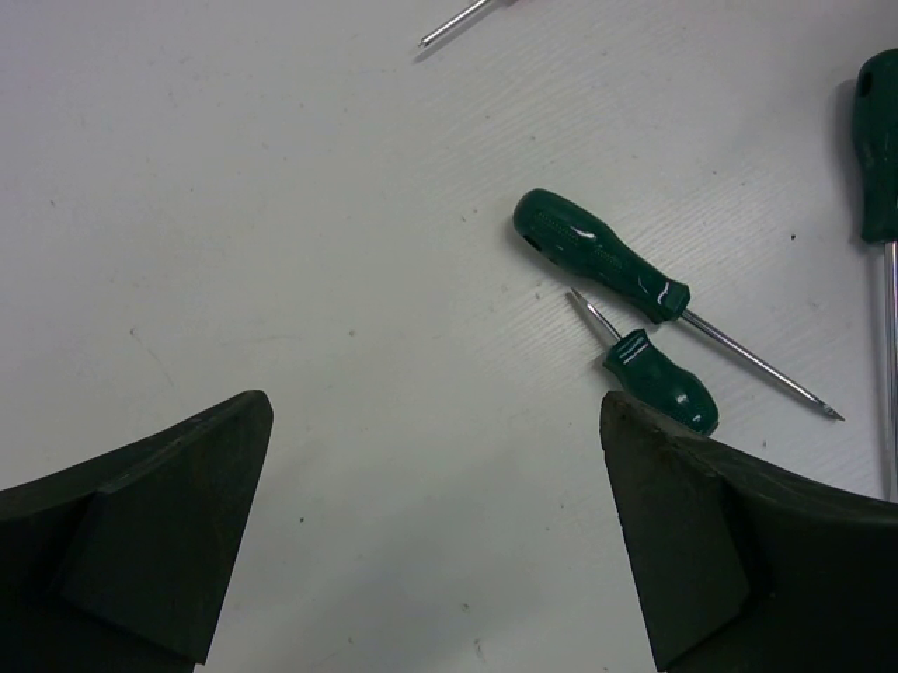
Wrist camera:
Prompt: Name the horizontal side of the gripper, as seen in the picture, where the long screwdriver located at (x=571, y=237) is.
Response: right

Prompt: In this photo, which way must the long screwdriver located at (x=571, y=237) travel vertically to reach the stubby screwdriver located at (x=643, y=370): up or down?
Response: down

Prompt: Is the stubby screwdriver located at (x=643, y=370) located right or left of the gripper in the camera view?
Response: right

